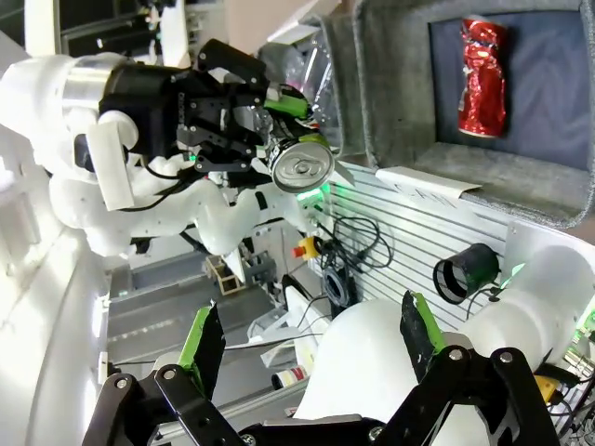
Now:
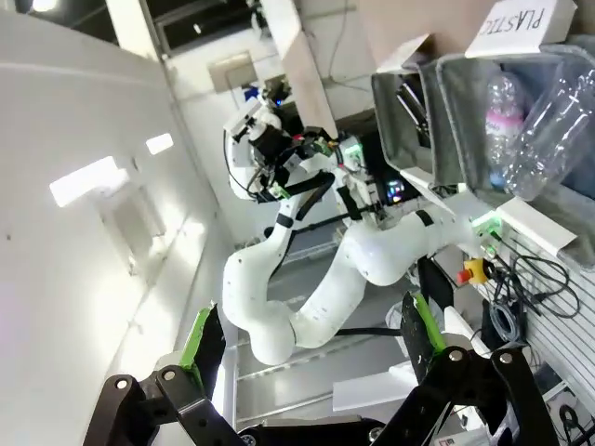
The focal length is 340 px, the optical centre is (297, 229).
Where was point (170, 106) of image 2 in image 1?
hidden
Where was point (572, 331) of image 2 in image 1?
[390, 279]
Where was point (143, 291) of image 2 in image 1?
[18, 293]
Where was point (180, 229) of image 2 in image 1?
[55, 242]
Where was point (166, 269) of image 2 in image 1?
[40, 277]
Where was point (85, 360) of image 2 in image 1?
out of view
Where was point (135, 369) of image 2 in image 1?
[8, 367]
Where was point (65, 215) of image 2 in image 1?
out of view
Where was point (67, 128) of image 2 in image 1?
out of view
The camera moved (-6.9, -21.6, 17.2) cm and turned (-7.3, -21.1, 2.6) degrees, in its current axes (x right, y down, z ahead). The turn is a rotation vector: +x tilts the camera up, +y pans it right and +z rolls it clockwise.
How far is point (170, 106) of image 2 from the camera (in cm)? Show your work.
Match in image 1: hidden, so can't triangulate
Depth ≈ 485.0 cm
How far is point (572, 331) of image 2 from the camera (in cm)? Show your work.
Match in image 1: (390, 279)
Lens distortion: too large to triangulate
Depth ≈ 55.0 cm
